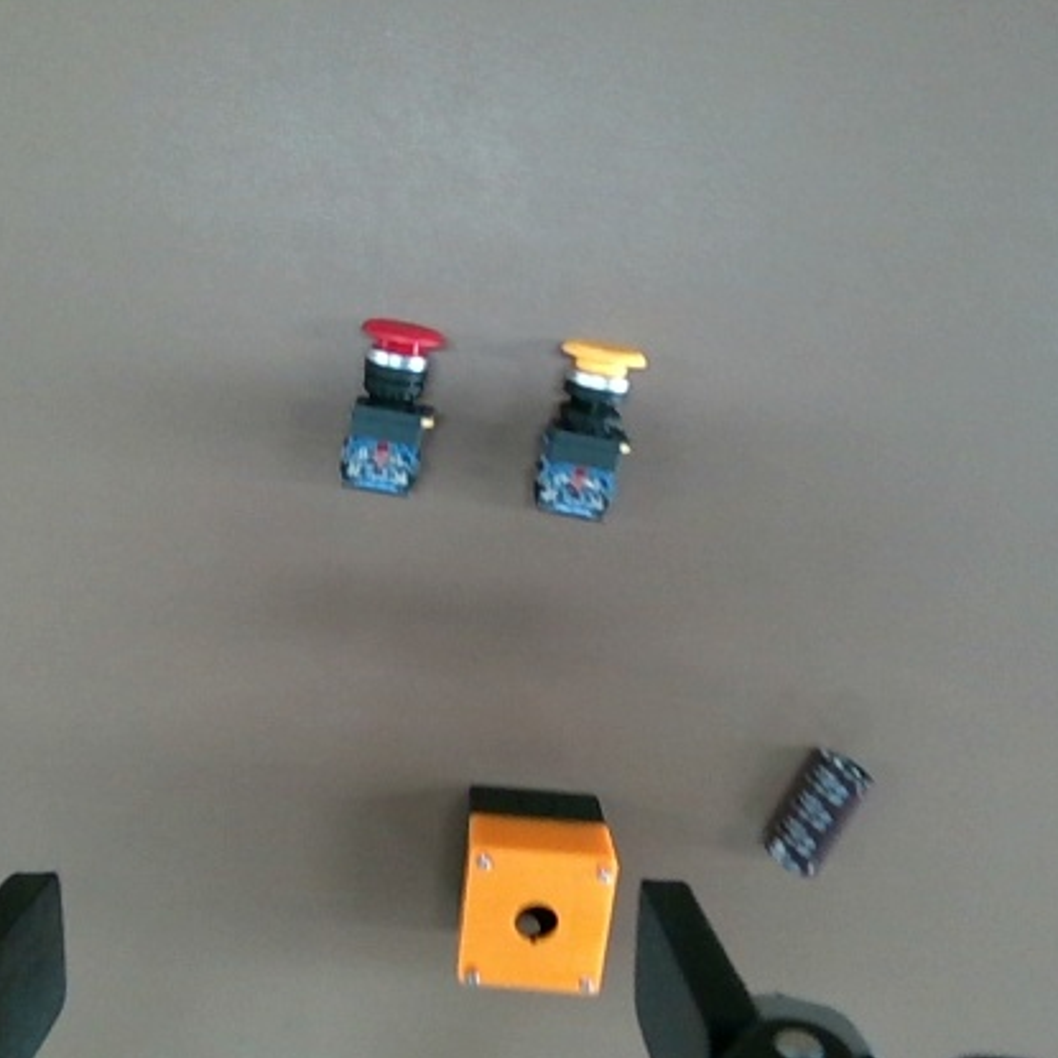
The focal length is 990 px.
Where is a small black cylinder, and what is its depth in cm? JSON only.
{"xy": [819, 811], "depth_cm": 50.9}
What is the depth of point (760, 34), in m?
0.43
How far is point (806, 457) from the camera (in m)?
0.48
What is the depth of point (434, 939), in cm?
56.1
